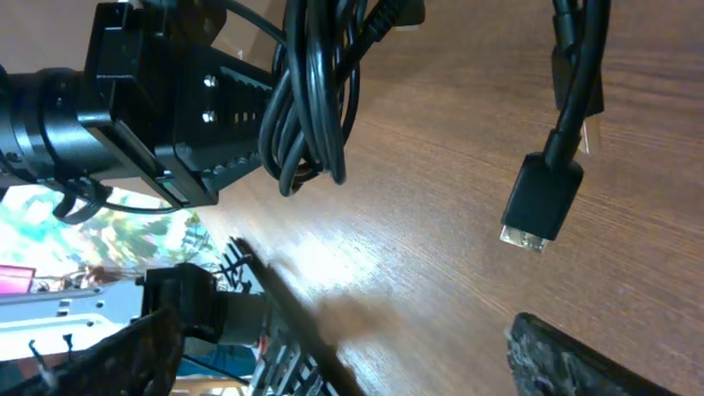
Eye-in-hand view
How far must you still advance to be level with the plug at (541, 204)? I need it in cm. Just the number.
1.4
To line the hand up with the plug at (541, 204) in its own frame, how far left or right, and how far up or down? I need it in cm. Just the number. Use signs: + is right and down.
5.2, -3.0
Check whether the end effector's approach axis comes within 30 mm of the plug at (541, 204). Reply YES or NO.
NO
